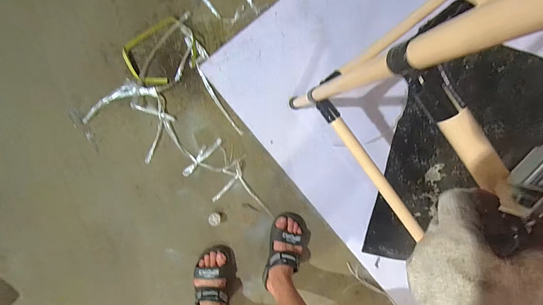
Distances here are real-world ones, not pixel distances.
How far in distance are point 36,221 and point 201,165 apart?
1.773ft

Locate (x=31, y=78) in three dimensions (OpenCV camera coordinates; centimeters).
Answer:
(-68.6, -21.3, 82.2)

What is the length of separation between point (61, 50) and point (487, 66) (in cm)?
126.4

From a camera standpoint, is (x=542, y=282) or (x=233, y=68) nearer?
(x=542, y=282)

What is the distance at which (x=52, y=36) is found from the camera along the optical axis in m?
0.771

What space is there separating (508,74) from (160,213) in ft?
3.892

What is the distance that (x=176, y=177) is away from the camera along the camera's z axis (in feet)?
2.874

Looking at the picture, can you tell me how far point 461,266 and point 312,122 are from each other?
2.252ft

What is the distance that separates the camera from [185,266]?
94.4 cm

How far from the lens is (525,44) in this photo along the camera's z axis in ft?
3.437

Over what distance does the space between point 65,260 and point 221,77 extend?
74.8 cm

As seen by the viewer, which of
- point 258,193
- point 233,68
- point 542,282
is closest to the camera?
point 542,282

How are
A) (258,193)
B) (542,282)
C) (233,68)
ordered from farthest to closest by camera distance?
(258,193) → (233,68) → (542,282)

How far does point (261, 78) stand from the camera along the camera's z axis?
0.841m

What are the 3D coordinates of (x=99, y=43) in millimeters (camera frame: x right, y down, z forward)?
(-490, -311, 819)

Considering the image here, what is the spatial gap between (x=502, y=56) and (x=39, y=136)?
1.452m

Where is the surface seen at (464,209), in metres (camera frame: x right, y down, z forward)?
(0.158, 0.047, 0.238)

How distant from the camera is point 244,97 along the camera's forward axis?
0.843 metres

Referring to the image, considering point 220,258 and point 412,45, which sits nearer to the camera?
point 412,45

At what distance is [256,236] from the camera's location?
36.94 inches

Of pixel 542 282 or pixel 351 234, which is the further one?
pixel 351 234

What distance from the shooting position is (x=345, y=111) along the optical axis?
0.865 metres

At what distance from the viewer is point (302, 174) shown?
2.920 feet
